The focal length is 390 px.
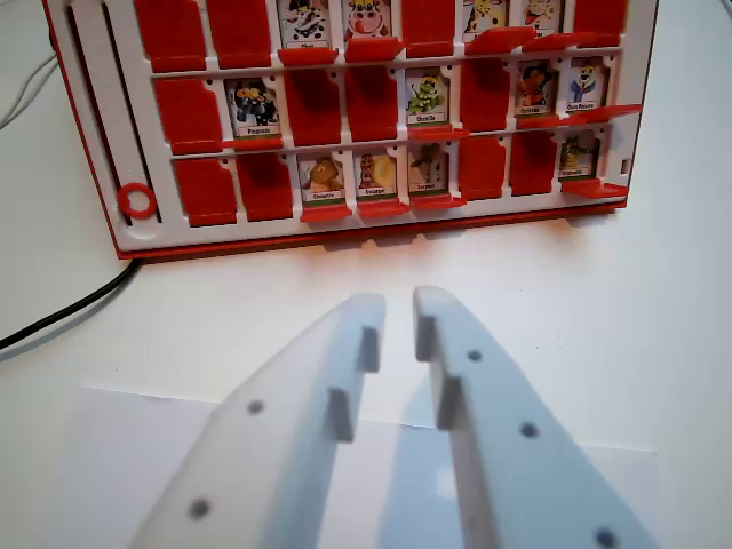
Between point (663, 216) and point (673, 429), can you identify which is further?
point (663, 216)

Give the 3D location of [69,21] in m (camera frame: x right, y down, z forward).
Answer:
(-0.139, -0.112, 0.181)

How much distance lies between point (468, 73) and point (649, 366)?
19.0 cm

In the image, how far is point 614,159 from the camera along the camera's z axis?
0.786 ft

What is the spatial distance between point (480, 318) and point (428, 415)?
6.3cm

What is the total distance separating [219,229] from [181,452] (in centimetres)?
11.6

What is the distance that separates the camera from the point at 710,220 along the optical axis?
263 mm

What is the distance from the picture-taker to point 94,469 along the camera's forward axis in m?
0.189

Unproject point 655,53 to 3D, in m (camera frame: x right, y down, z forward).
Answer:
(0.235, -0.173, 0.324)

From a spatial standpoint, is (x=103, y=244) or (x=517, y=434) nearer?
(x=517, y=434)

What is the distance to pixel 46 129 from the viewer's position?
262 millimetres

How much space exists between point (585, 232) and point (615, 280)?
3.5 centimetres

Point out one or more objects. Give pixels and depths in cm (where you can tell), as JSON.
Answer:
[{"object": "seventh", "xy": [535, 87], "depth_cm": 22.6}, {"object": "grey cable", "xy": [25, 92]}, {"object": "red ring", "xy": [136, 200]}, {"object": "black cable", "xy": [68, 312]}, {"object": "white sheet", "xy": [114, 459], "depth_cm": 19.1}]

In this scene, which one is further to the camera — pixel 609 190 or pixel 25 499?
pixel 609 190

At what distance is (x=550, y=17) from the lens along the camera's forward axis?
0.208m

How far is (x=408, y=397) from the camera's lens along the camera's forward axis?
20.9 centimetres

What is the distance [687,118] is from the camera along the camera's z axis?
299 mm

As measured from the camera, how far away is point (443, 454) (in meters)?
0.198
